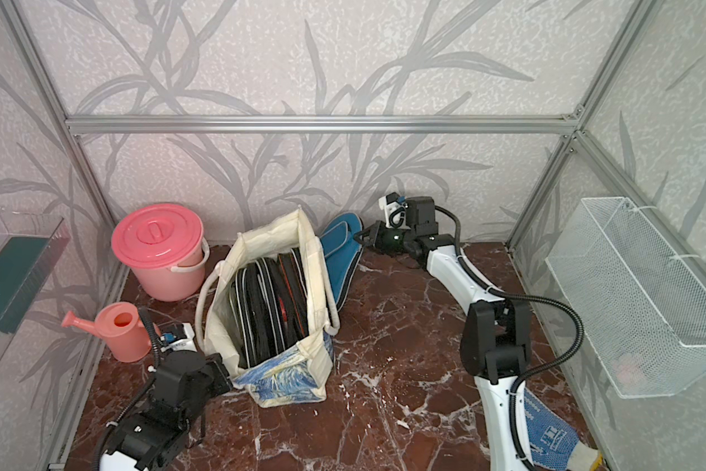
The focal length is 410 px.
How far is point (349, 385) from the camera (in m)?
0.948
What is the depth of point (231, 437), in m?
0.873
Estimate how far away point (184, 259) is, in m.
0.960
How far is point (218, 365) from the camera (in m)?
0.697
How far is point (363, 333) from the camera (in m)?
1.037
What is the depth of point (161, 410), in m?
0.590
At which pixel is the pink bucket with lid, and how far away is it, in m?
(166, 248), 0.974 m
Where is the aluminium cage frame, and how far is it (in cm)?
(114, 254), 96.1 cm
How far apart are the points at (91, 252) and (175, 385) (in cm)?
72.3
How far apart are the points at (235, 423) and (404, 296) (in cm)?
54.6
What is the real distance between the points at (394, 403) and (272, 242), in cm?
45.3
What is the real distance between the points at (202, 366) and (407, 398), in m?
0.524
